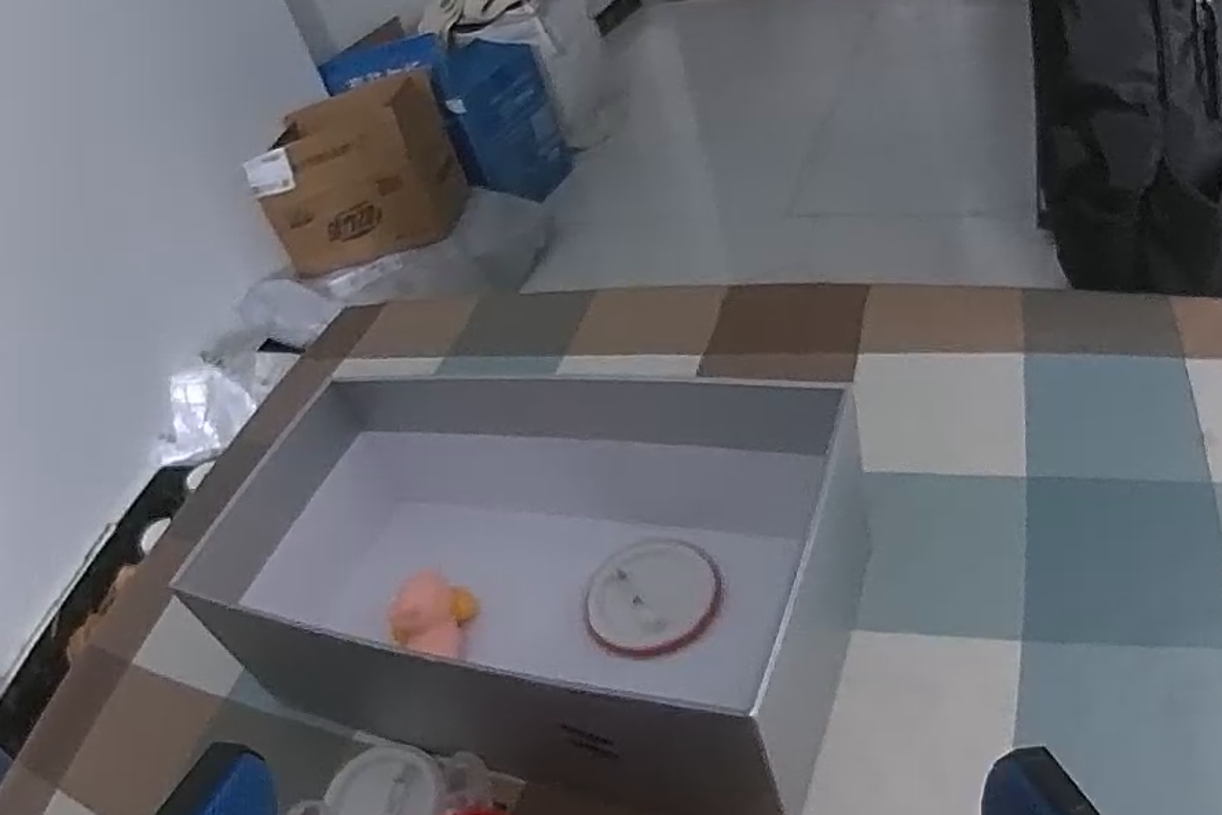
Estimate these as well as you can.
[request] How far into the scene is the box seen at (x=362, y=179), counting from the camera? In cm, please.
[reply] Approx. 109.4 centimeters
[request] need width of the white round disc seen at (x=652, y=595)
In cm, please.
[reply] Approx. 4.2 centimeters
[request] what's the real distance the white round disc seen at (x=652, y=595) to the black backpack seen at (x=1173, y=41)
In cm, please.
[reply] Approx. 37.3 centimeters
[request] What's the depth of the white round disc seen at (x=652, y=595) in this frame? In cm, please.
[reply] Approx. 25.7 centimeters
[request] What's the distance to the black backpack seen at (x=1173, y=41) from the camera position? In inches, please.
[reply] Approx. 12.3 inches
